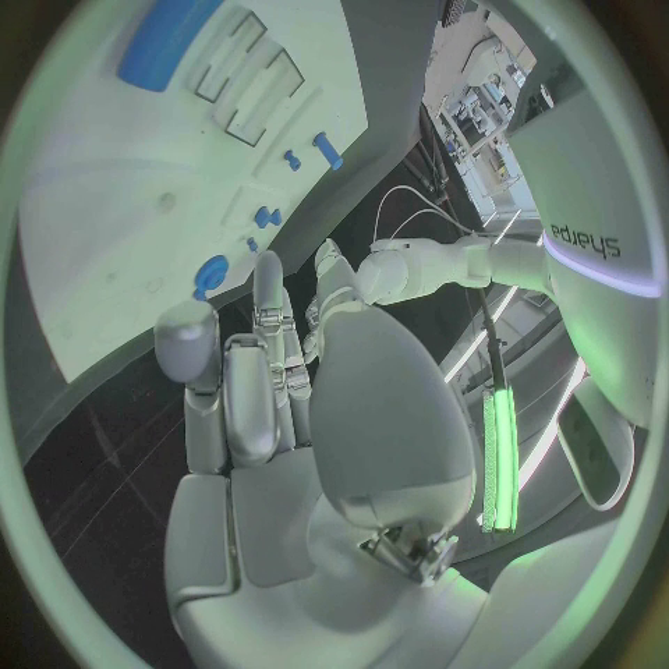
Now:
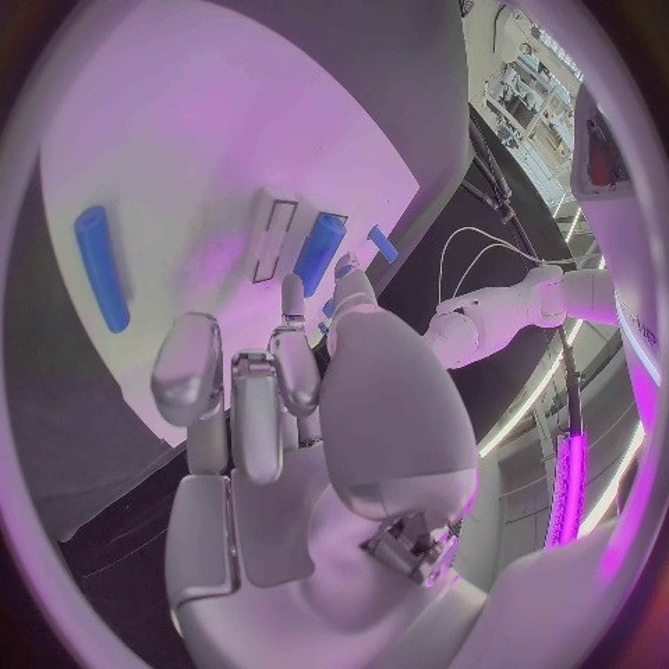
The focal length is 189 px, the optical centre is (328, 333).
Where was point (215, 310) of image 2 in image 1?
[151, 120]
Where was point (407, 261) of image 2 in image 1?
[341, 222]
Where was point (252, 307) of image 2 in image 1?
[187, 149]
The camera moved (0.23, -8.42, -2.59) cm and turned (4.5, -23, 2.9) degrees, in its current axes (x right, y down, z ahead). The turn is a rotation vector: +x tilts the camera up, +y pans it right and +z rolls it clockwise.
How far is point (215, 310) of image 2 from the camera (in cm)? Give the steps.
In image 1: (151, 120)
Lens distortion: too large to triangulate
Estimated depth ≈ 13.3 cm
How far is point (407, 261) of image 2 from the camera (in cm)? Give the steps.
In image 1: (341, 222)
Lens distortion: too large to triangulate
Estimated depth ≈ 69.5 cm
